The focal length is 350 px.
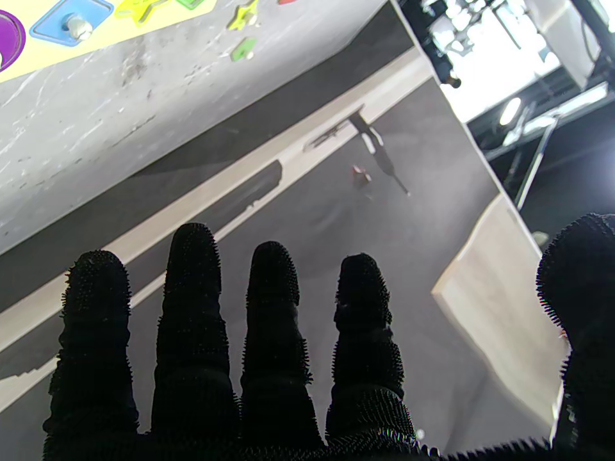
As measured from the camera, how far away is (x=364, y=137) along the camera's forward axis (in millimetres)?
912

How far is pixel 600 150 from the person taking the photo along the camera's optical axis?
3871 millimetres

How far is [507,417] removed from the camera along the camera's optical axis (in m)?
0.950

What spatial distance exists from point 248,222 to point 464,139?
83.7cm

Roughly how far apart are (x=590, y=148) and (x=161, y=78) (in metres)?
4.772

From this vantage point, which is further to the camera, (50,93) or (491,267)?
(491,267)

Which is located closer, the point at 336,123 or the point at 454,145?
the point at 336,123

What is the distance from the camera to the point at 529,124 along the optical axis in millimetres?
4053

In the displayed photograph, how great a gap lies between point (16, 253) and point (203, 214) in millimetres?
280

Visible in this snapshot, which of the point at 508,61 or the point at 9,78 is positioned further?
the point at 508,61

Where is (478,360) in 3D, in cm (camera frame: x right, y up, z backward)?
(43.7, -33.6, -94.3)

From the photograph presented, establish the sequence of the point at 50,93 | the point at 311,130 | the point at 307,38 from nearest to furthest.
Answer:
the point at 50,93 < the point at 307,38 < the point at 311,130

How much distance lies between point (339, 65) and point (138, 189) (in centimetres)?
63.1

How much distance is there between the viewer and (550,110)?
394.1 cm

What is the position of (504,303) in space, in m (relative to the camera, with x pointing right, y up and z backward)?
(0.569, -0.212, -1.075)

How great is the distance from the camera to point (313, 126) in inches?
32.26

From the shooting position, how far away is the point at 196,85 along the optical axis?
0.447 meters

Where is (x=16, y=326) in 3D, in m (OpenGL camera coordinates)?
(-0.380, -0.126, -0.418)

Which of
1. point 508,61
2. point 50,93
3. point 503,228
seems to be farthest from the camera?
point 508,61

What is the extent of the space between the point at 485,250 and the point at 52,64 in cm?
112.4

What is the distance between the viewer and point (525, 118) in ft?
13.396

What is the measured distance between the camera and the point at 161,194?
57.7 cm

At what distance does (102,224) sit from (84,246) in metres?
0.042
